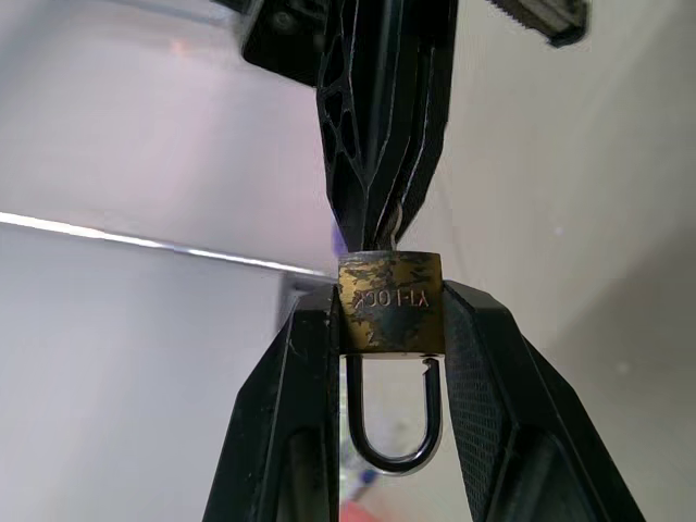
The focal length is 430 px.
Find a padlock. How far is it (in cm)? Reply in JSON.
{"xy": [389, 290], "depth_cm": 9.3}
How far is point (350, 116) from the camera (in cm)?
10.3
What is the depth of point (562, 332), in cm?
20.6
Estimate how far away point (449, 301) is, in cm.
8.9
